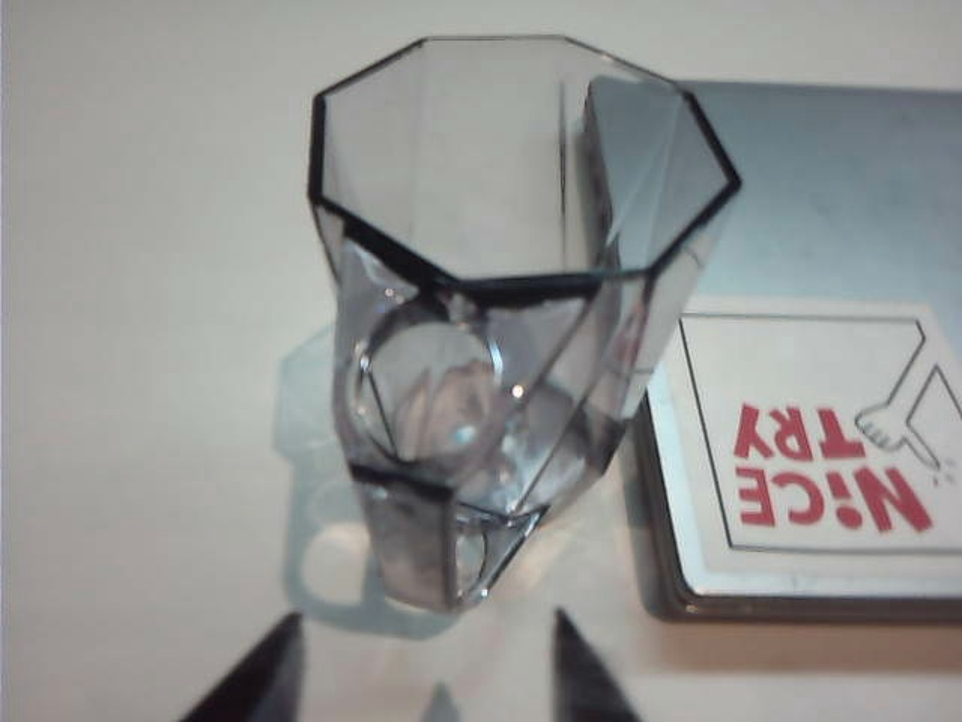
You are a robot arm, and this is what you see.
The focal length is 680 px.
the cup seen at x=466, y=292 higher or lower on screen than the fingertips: higher
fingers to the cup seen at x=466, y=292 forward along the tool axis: 32 mm
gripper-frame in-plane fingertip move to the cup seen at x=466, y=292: 5 mm to the right, then 38 mm up
